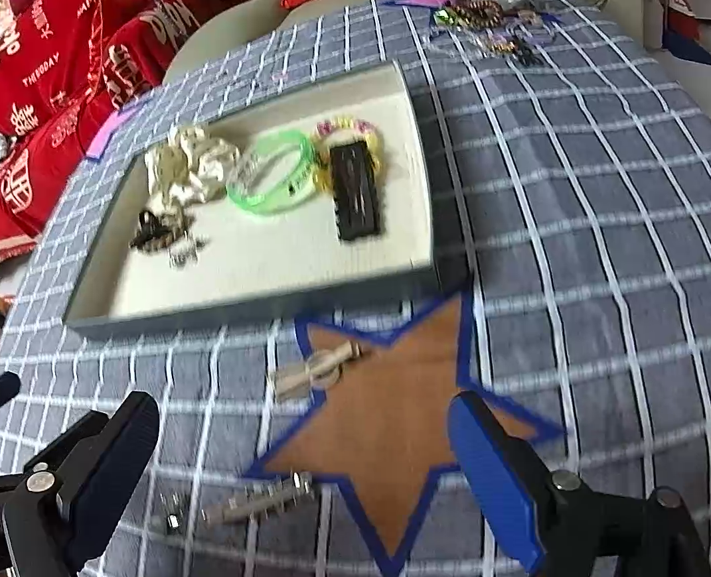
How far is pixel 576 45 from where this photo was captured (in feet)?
0.998

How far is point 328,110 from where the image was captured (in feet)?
1.130

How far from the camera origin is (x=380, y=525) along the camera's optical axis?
0.169m

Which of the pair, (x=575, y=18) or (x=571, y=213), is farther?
(x=575, y=18)

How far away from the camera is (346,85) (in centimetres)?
32.5

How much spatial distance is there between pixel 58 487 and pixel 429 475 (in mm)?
156

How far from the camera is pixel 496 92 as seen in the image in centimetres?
29.2

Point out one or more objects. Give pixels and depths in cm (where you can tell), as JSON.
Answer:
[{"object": "cream tray", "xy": [417, 154]}, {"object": "black clip", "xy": [358, 195], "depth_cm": 26.8}, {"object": "green bangle", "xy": [273, 181]}, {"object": "wooden clip", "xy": [315, 368], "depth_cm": 21.9}]

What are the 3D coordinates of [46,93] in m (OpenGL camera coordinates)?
(-1.418, 0.941, -1.344)

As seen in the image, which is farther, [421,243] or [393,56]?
[393,56]

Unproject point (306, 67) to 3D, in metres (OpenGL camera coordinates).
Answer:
(-0.050, 0.253, -0.416)

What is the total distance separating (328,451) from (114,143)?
568mm

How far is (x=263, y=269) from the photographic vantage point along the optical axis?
271mm

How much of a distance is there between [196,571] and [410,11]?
1.909ft

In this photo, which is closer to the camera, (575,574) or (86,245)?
(575,574)

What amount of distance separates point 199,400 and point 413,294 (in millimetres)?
145

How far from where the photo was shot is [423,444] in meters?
0.185

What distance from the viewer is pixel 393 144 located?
29.6cm
